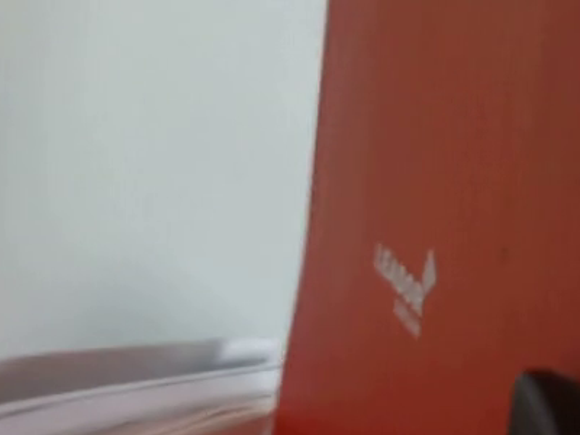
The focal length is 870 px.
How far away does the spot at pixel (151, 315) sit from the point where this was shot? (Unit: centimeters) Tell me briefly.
The distance from the camera to the spot at pixel (151, 315) is 65.7 centimeters.
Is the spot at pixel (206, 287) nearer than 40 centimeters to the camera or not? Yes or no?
no
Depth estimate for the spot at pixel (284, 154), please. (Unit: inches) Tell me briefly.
From the lens, the spot at pixel (284, 154) is about 24.8 inches away.
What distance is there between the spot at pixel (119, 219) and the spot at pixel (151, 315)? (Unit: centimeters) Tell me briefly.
distance from the spot at pixel (119, 219) to the spot at pixel (151, 315) is roughly 8.1 centimeters
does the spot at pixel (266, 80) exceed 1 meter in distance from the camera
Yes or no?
no
